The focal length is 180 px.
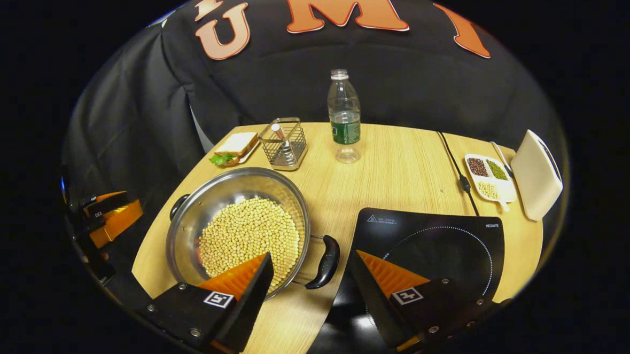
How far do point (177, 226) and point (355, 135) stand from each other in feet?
1.427

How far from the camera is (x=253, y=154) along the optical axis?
20.08 inches

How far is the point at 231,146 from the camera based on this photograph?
491 mm

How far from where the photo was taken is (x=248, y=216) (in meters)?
0.316

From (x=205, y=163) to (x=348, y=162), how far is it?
1.577 feet

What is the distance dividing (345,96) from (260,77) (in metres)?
0.420

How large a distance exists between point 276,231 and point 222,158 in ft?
1.060

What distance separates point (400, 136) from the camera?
473mm

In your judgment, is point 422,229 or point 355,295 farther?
point 422,229

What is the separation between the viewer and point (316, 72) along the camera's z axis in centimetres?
47.3

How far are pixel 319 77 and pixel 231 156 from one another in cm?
40.2

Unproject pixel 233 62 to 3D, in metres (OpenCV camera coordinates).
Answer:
(-0.312, -0.510, 0.474)

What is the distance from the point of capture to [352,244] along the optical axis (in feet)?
0.737

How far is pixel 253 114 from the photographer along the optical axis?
68.7 centimetres

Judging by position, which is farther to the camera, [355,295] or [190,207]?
[190,207]

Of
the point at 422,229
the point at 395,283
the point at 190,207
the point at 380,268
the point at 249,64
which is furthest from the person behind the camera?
the point at 249,64

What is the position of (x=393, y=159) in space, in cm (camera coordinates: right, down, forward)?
(19.7, -4.9, 40.5)

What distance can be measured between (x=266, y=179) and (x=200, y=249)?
0.218 metres

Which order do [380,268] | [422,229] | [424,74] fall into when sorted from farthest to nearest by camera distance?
1. [424,74]
2. [422,229]
3. [380,268]

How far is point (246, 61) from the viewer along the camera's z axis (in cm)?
46.5

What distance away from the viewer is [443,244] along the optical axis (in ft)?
0.607

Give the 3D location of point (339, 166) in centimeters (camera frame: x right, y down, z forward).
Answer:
(5.8, -2.9, 41.5)

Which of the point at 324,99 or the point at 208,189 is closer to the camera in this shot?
the point at 208,189
